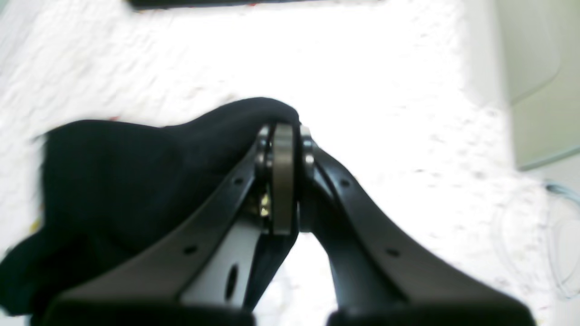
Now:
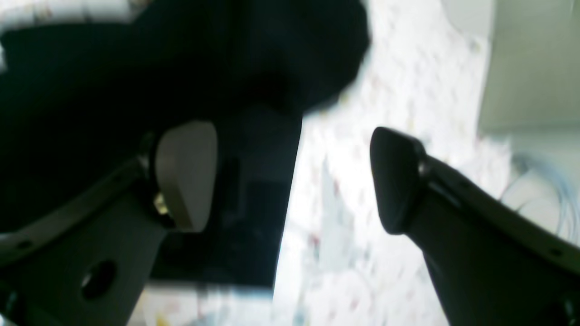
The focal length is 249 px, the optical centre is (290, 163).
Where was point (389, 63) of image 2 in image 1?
[439, 120]
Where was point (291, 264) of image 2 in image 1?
hidden
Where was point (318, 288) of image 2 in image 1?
hidden
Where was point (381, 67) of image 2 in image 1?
[434, 123]
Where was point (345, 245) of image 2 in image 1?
[437, 247]
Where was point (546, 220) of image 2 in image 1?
out of view
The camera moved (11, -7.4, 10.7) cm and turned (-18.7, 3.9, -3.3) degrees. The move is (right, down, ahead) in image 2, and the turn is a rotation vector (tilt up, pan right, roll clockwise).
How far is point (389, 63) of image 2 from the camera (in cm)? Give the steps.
In image 1: (439, 120)
Lens distortion: small
With the camera's turn undone = (439, 120) rotated by (18.7, -3.9, 3.3) degrees = (436, 41)
Disparity in x = 436 - 389 = 47 px
Pixels from centre = 436 - 290 = 146 px
Depth = (focal length × move right - pixels from centre × move ahead) / disparity = (249 × 11 - 146 × 10.7) / 47 = (2739 - 1562.2) / 47 = 1176.8 / 47 = 25.0 cm
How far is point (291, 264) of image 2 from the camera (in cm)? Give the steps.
In image 1: hidden, so can't triangulate
Estimated depth ≈ 23.8 cm
